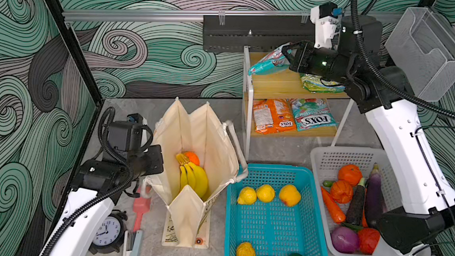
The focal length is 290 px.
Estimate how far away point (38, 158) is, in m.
0.884
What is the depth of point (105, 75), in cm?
119.1
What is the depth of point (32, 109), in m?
0.859
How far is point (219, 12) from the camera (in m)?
0.957
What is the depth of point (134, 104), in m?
1.224
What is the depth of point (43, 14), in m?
0.912
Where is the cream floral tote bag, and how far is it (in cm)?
(201, 153), 104.3 cm
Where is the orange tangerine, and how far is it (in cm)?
(191, 156), 98.2 cm
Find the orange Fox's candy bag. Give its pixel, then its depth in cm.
(270, 116), 93.6 cm
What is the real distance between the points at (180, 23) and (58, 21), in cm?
40.7
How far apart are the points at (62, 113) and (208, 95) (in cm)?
56.9
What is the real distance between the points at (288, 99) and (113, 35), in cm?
66.5
